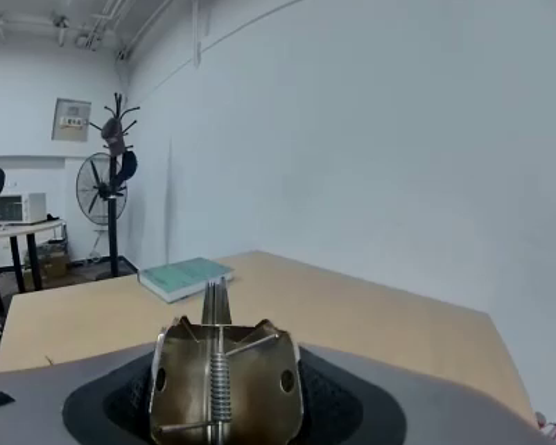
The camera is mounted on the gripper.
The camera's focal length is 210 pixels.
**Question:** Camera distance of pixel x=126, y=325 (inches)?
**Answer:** 12.7 in

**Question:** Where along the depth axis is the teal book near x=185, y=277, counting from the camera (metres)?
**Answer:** 0.529 m

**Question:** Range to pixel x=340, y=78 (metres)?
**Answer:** 0.837 m

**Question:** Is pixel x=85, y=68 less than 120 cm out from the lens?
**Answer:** No

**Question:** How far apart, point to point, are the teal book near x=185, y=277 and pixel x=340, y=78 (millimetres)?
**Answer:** 999 mm

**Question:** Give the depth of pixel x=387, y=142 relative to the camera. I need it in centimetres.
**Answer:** 76.1 cm

